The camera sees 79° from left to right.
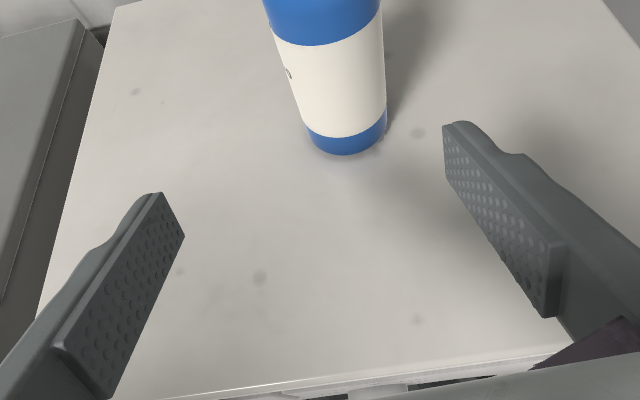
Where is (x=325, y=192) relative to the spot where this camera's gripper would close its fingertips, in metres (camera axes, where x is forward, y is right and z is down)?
(0.209, 0.011, -0.001)

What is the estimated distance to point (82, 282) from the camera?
4.06 inches

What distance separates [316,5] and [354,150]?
0.149 metres

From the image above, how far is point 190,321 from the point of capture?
0.320 meters

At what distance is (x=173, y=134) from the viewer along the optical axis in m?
0.428

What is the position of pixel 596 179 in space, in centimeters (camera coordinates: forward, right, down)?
(31.2, 22.4, -1.7)

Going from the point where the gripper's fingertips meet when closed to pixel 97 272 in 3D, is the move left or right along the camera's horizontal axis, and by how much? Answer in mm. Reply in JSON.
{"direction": "left", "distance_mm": 56}

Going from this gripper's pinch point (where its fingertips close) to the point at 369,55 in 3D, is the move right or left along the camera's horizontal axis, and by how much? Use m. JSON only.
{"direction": "right", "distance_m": 0.041}

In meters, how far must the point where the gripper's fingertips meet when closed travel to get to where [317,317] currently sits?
0.183

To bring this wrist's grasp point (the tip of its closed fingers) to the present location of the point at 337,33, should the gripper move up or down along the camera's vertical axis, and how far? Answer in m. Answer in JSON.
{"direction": "up", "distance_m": 0.102}

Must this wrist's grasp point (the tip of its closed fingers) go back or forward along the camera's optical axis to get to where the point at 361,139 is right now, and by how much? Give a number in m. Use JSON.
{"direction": "forward", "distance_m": 0.201}

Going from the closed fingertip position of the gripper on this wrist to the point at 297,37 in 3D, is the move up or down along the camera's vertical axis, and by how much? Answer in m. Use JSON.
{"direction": "up", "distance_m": 0.101}

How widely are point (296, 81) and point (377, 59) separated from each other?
0.063 metres

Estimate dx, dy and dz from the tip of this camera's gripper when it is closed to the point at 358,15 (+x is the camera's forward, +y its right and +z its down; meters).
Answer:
(0.099, 0.030, -0.112)

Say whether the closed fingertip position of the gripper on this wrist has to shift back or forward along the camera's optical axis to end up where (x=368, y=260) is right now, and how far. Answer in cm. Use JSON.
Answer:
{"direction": "forward", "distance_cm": 17.0}

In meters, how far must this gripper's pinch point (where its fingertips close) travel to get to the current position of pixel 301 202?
0.209

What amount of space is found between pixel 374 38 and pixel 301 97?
7.4cm

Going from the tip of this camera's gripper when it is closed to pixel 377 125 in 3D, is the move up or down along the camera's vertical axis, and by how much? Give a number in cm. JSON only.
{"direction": "up", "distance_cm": 6.1}

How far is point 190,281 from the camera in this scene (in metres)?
0.337

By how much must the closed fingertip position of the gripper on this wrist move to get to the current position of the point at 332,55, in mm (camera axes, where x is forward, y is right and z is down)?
(116, 14, -93)
